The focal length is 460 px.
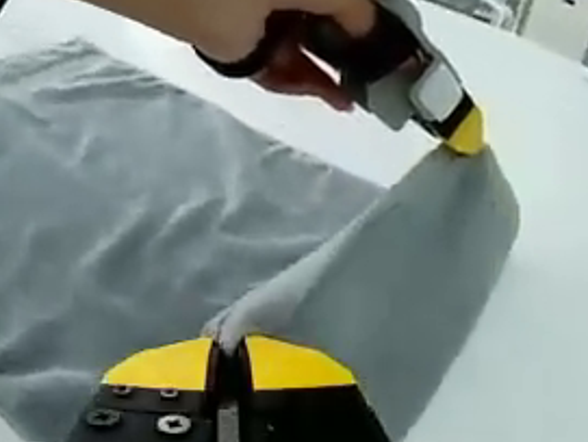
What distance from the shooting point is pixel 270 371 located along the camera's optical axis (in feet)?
0.322

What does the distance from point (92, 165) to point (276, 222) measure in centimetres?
16.2

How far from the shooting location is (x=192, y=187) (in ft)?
1.195

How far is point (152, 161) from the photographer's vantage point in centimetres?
37.7

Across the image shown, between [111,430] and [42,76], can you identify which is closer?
[111,430]

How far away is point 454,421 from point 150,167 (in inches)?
12.02

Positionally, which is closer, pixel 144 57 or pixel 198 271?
pixel 198 271

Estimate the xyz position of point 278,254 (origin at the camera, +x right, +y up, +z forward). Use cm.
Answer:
(-1.1, -2.4, 33.3)

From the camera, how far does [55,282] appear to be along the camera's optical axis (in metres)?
0.269

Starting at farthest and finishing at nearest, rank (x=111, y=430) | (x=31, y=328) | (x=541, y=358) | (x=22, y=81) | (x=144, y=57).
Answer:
(x=144, y=57) > (x=22, y=81) > (x=541, y=358) > (x=31, y=328) > (x=111, y=430)

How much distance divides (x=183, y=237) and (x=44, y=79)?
11.26 inches

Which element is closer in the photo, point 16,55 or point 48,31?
point 16,55

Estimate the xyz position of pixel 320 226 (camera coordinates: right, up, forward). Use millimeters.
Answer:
(21, -4, 363)

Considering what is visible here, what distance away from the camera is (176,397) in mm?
87

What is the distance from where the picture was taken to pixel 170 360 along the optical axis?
0.338 ft

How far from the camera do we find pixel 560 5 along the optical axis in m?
2.104

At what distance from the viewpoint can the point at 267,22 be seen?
17.2cm

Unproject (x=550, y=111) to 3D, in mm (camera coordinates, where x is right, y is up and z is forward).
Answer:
(414, 150, 634)

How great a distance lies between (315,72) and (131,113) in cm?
26.3

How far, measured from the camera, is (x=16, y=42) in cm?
49.8

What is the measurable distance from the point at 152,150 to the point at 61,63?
0.212 m

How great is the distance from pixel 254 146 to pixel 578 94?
675 millimetres

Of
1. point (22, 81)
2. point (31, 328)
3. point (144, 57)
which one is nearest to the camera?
point (31, 328)
